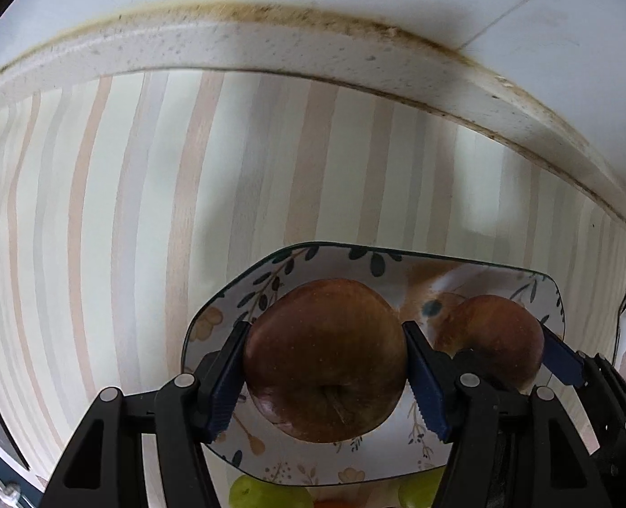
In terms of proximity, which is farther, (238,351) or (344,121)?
(344,121)

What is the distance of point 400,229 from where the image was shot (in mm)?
152

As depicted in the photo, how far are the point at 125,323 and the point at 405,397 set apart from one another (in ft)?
0.596

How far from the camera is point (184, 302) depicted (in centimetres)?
13.8

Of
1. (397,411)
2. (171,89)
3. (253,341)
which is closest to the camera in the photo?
(253,341)

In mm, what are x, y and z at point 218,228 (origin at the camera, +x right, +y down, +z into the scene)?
(-49, -13, 138)

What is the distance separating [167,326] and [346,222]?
11.6 cm

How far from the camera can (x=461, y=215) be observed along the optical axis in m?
0.157

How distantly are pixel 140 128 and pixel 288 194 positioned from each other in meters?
0.097

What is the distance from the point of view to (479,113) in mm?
136

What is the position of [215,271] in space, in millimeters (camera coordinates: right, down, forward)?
(-52, 9, 140)

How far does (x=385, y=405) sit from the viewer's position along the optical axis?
8.9cm

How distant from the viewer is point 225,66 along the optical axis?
4.88 inches

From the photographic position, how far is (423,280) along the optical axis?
13.8 centimetres

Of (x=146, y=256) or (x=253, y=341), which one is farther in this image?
(x=146, y=256)

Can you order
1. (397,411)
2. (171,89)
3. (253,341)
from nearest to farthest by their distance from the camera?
1. (253,341)
2. (171,89)
3. (397,411)

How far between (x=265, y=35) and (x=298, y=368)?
14.0 centimetres

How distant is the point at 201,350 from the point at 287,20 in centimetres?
15.7

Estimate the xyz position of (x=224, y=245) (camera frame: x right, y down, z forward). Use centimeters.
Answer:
(-4.6, -0.5, 13.9)

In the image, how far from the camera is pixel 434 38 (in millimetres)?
95

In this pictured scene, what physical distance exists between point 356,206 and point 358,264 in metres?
0.038

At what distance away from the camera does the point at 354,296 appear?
3.70 inches
